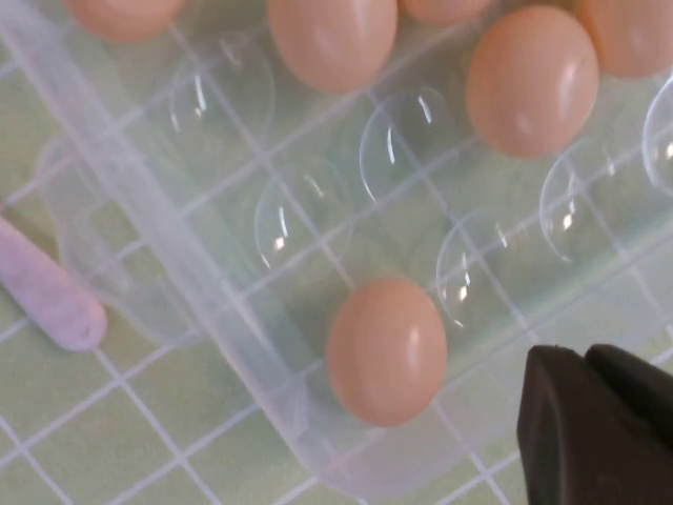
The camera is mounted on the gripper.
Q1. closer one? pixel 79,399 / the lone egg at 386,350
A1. lone egg at 386,350

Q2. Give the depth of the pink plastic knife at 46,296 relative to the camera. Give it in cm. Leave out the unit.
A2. 24.3

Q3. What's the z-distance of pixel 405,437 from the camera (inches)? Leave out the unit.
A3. 10.4

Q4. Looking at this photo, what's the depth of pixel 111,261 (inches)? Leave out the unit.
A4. 9.9

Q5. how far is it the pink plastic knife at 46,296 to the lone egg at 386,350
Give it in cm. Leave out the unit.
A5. 13.0

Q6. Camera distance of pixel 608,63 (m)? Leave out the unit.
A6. 0.227

